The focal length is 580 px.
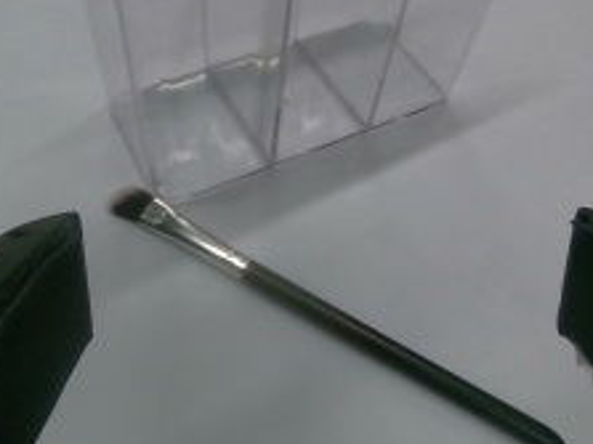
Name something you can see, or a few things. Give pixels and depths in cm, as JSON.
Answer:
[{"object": "slim dark makeup brush", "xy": [331, 320], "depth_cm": 18.0}]

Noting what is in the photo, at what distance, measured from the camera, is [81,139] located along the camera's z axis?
21.1 centimetres

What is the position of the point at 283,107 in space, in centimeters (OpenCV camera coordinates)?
(-0.5, -3.7, 18.6)

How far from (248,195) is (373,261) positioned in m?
0.049

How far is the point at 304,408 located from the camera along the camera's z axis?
0.548ft

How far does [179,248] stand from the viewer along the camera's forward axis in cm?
19.1

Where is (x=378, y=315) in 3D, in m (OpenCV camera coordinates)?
(0.026, 0.029, 0.185)

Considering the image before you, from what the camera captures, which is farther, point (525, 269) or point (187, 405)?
point (525, 269)

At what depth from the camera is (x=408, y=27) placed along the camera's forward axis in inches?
7.30

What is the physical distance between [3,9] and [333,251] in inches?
7.19

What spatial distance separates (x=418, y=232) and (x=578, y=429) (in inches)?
2.97

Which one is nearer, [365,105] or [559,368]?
[559,368]

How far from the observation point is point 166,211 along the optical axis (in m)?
0.197

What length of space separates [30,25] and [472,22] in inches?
7.15

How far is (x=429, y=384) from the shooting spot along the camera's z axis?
0.173 m

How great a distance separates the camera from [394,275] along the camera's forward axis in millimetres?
193

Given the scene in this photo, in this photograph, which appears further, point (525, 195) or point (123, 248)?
point (525, 195)

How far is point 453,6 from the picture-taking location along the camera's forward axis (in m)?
0.189
